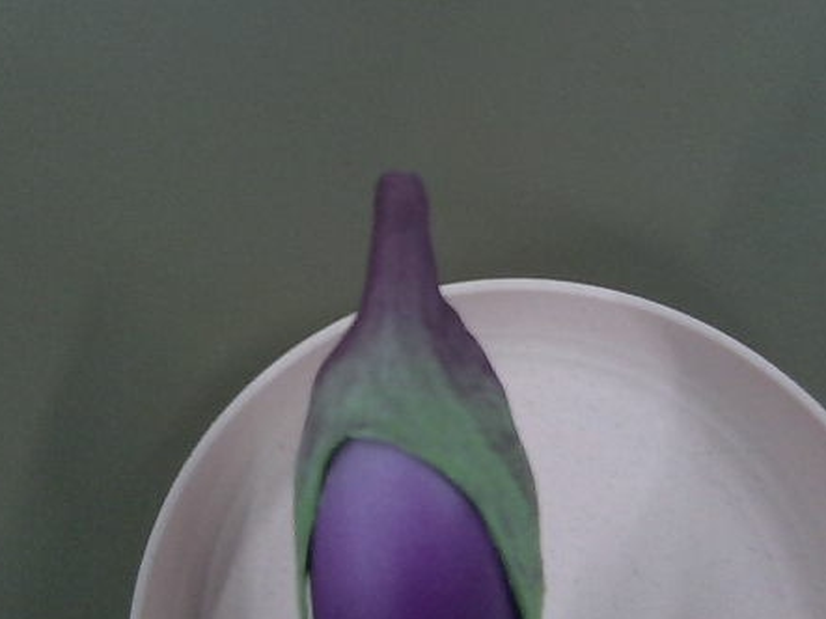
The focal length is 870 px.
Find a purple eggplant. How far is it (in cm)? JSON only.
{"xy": [418, 517], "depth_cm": 13.0}
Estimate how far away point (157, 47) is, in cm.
26.4
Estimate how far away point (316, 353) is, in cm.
22.3
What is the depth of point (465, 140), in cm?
25.3
